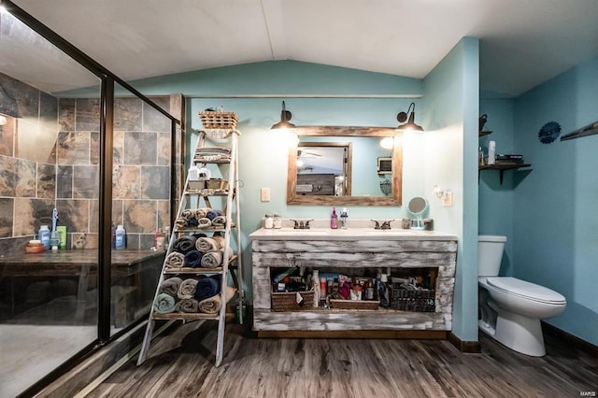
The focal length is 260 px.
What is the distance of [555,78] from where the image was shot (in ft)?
7.20

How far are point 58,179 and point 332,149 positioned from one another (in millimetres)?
2404

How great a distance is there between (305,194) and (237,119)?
930 millimetres

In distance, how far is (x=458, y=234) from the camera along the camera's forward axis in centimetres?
193

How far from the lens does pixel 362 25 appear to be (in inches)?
75.0

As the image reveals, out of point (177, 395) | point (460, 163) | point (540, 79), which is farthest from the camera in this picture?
point (540, 79)

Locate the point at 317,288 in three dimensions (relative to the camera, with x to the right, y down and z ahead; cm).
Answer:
(14, 71, 208)

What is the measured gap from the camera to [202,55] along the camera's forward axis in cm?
228

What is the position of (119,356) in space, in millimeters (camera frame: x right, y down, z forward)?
(-1120, 980, 1638)

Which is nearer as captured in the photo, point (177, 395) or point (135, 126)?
point (177, 395)

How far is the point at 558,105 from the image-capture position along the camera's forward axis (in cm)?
217

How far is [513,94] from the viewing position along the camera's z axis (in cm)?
251

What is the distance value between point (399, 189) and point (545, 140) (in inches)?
49.3

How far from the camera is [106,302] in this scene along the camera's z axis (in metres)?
1.62

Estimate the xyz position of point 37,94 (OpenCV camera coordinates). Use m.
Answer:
(-2.16, -0.86, 2.17)

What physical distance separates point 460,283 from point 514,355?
57 cm

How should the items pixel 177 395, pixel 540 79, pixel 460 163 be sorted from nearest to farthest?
pixel 177 395 → pixel 460 163 → pixel 540 79

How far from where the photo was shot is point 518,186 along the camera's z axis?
8.15 ft

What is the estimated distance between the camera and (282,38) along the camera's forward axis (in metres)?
2.16

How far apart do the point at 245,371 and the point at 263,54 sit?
2.49 meters

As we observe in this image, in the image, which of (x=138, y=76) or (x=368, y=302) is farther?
(x=138, y=76)

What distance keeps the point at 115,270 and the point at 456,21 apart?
2.84 meters

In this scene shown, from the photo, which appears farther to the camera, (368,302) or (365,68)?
(365,68)
